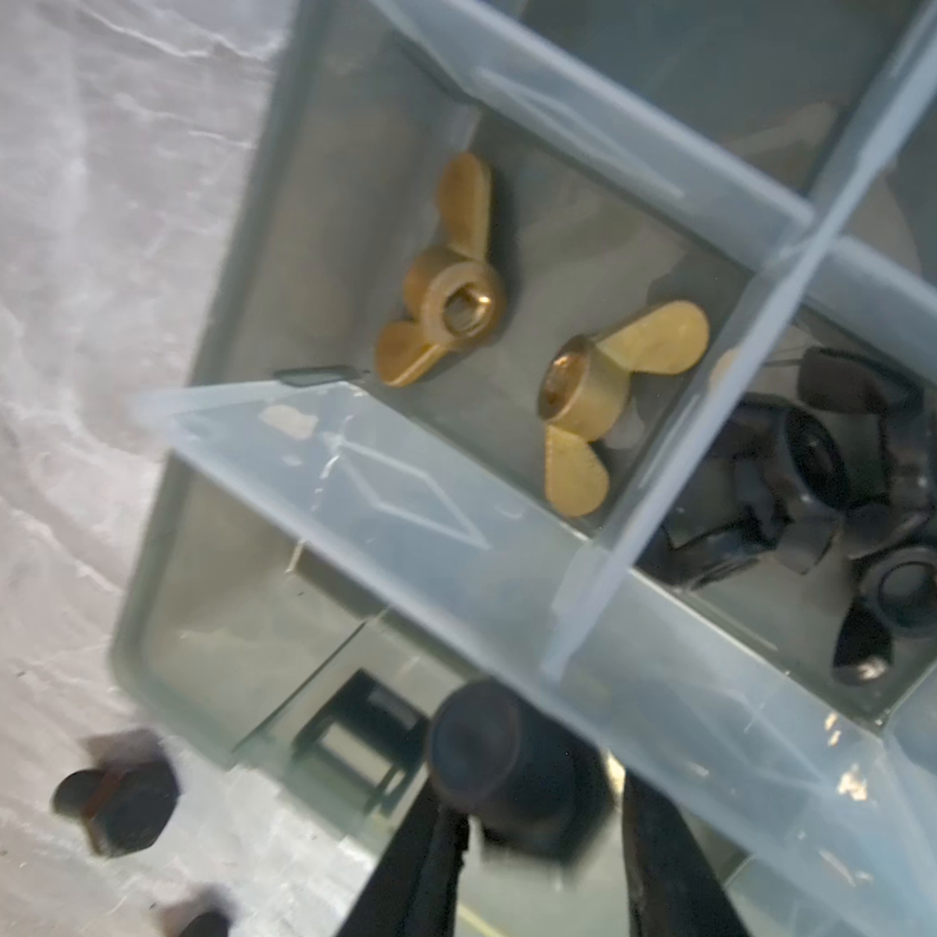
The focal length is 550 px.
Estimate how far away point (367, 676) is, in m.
0.140
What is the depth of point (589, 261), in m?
0.118
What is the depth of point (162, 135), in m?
0.140
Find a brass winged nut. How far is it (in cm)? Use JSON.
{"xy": [584, 395], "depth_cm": 10.6}
